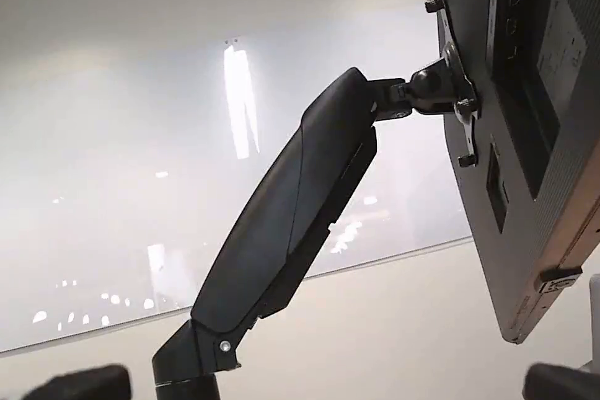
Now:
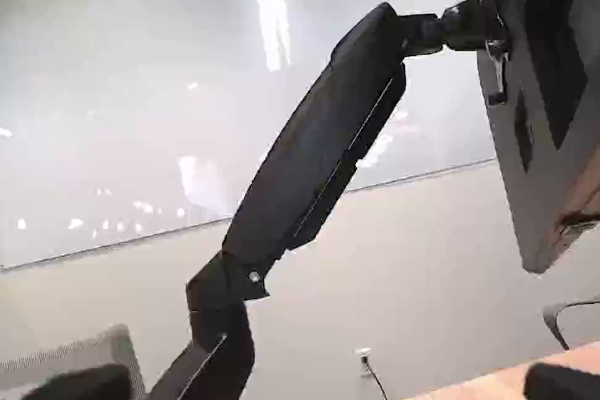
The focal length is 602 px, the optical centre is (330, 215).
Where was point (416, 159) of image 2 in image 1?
[385, 242]
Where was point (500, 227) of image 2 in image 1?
[474, 305]
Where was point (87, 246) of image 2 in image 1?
[50, 336]
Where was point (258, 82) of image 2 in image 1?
[227, 169]
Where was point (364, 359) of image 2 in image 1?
out of view
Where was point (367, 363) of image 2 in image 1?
out of view
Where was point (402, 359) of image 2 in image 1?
out of view
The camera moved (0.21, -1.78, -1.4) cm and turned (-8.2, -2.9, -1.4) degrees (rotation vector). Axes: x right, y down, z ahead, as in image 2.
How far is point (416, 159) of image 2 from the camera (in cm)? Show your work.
Match in image 1: (385, 242)
Lens distortion: small
Corrected for the turn = (385, 242) rotated by (8.2, 2.9, 1.4) degrees = (417, 157)
Parallax in y = 157 - 159 = -2 px, too small to triangulate
Depth ≈ 273.7 cm
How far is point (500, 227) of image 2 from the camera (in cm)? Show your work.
Match in image 1: (474, 305)
Lens distortion: small
Corrected for the turn = (474, 305) rotated by (8.2, 2.9, 1.4) degrees = (504, 223)
Parallax in x = 504 - 500 = 4 px, too small to triangulate
Depth ≈ 273.5 cm
